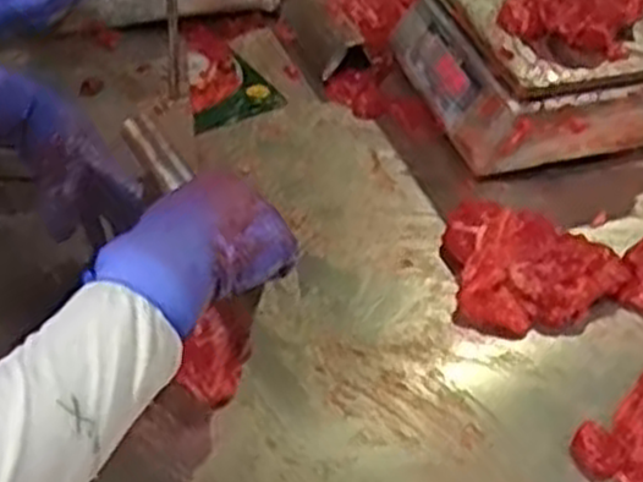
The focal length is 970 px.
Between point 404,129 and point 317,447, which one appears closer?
point 317,447

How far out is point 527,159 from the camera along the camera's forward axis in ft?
3.080

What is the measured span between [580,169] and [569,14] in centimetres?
15.5

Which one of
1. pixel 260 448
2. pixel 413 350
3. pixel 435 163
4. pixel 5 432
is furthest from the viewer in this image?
pixel 435 163

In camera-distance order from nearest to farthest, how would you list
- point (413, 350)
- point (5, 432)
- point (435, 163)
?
point (5, 432) < point (413, 350) < point (435, 163)

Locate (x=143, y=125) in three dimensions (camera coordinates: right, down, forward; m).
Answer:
(-0.117, -0.076, 0.632)

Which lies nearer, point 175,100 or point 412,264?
point 412,264

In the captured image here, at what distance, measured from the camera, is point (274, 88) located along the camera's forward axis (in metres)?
1.008

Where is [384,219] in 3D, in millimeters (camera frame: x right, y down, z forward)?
(57, -19, 882)

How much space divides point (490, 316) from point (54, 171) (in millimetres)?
367

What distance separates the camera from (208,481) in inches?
25.88

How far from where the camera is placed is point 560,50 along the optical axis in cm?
92.9

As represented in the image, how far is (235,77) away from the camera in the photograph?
1.009 m

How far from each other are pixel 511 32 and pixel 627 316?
286mm

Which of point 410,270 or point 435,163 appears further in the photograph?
point 435,163

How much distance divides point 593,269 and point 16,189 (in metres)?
0.505

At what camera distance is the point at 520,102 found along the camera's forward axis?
2.963 feet

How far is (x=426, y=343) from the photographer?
2.596 feet

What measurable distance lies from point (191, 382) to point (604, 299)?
0.375 m

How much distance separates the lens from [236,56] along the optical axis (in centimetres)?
103.7

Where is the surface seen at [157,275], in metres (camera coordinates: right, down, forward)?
(-0.087, 0.018, 0.511)

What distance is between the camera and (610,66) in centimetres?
91.5

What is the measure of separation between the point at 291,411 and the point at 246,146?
12.00 inches
